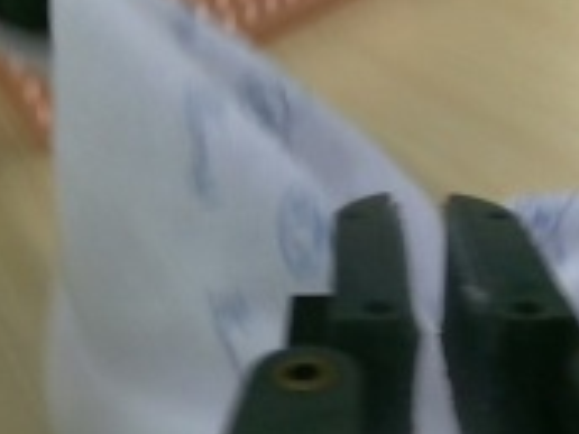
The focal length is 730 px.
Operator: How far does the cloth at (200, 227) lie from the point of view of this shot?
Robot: Roughly 0.175 meters
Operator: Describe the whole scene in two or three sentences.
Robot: Dark gripper fingers reach in from the lower right, over a pale white or lilac cloth with faint blue markings. The cloth is raised in folds above a light tan surface that looks like wood. Parts of something orange-pink show at the top and left edges, along with a dark shape in the top left corner.
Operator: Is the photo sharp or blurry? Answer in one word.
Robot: Blurry
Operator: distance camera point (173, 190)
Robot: Roughly 0.176 meters
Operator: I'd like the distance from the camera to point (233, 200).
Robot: Roughly 0.172 meters
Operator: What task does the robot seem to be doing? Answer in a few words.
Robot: Handling a piece of cloth
